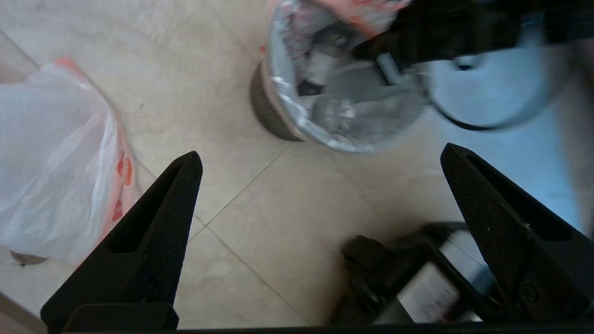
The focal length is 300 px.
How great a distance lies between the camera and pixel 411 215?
81.1 centimetres

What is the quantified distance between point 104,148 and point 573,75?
1359 mm

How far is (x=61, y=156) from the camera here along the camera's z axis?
45.4 cm

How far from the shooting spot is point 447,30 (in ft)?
1.109

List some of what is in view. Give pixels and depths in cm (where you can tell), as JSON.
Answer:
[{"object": "new bag", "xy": [51, 162], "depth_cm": 44.3}, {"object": "bin", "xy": [266, 107]}]

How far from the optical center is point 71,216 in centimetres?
47.5

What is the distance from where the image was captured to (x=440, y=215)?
838 millimetres

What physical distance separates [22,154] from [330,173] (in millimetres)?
550

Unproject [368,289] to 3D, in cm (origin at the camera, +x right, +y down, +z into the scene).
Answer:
(11.6, 20.0, 49.4)

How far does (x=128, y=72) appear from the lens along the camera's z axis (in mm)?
576

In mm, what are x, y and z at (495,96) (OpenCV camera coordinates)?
(570, -204, 869)

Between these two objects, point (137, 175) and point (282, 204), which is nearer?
point (137, 175)

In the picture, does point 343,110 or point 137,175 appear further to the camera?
point 137,175

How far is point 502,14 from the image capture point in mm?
314

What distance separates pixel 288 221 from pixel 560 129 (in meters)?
0.880

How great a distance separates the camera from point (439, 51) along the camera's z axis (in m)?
0.354

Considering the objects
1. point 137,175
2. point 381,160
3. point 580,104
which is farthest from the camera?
point 580,104

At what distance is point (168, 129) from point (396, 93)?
0.428 metres
